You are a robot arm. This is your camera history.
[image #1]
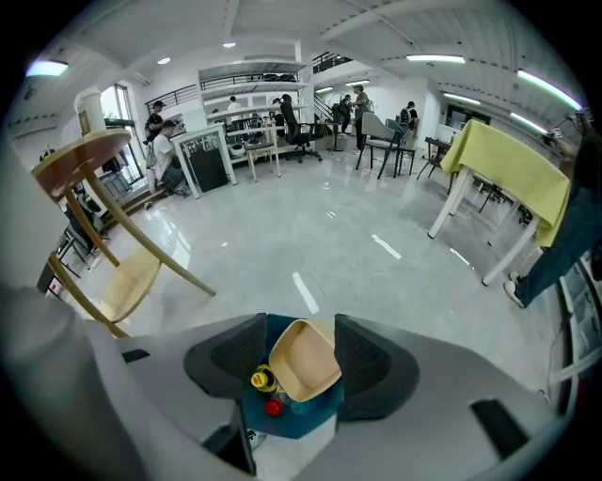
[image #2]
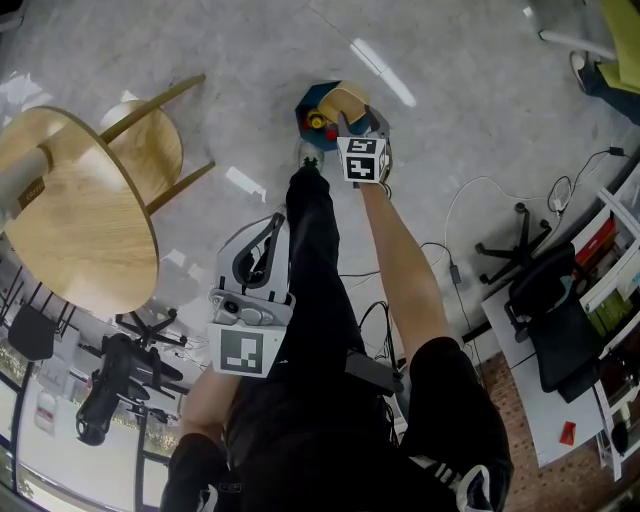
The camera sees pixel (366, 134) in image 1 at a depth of 1.46 m.
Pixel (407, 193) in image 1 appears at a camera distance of 1.35 m.
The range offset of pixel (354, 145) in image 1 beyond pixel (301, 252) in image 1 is 3.06 m.
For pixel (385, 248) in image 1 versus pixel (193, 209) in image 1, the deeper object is pixel (193, 209) in image 1.
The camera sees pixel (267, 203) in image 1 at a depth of 1.24 m.
